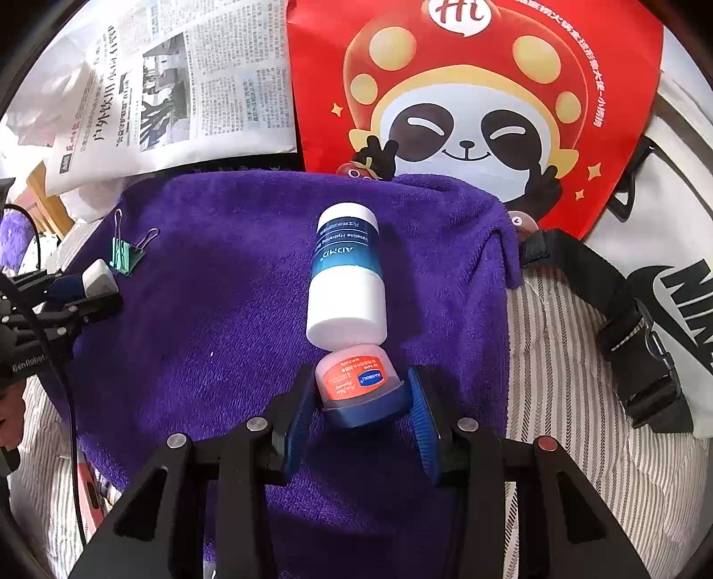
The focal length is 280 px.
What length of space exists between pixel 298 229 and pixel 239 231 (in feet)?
0.155

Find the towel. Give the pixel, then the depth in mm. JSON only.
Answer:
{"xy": [214, 312], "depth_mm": 147}

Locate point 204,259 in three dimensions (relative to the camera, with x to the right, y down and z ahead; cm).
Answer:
(-11.3, -3.1, 17.1)

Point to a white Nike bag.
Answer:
[669,250]

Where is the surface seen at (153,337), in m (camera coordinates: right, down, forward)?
(-0.134, 0.022, 0.137)

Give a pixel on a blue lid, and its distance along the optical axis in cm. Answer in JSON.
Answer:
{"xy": [368, 412], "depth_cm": 9.8}

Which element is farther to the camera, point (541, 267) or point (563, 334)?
point (541, 267)

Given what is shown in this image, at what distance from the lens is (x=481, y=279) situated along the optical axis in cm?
12.9

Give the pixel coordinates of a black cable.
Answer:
(67,401)

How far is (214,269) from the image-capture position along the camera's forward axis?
0.166 m

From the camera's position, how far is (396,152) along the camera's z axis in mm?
152

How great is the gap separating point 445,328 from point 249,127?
0.195 m

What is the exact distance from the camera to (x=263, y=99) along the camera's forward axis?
0.145 m

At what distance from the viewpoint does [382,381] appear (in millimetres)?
106

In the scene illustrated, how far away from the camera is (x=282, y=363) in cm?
13.0

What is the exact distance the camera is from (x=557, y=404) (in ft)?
0.387

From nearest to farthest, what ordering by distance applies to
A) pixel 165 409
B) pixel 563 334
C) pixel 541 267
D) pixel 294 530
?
pixel 294 530, pixel 165 409, pixel 563 334, pixel 541 267

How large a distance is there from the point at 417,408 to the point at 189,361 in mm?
123

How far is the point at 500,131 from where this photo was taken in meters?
0.120

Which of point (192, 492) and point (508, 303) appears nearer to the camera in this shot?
point (192, 492)

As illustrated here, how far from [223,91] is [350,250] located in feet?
0.543
